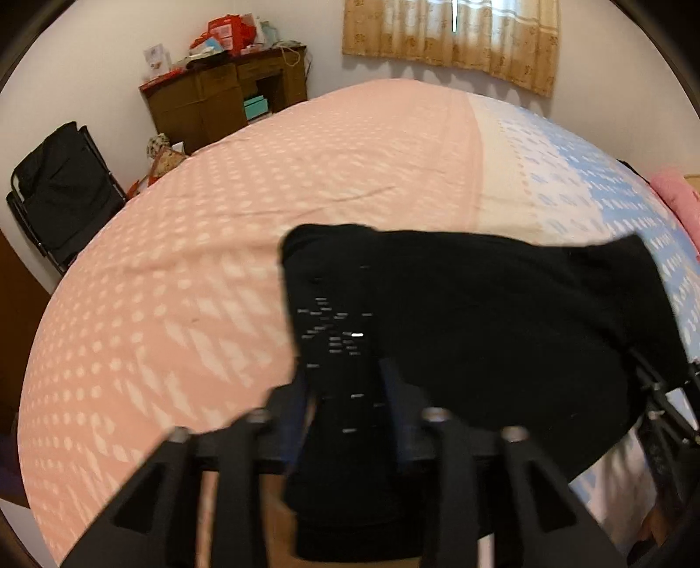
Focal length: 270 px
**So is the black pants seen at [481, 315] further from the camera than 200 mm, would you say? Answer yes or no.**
No.

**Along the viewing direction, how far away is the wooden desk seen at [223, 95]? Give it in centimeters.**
About 111.4 cm.

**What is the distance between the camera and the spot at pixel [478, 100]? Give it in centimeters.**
About 67.3 cm.

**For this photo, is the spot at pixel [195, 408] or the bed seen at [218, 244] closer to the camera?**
The spot at pixel [195, 408].

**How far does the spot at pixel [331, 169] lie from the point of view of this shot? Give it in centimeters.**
About 25.6 cm.

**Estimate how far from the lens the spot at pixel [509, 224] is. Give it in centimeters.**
About 21.1 cm.

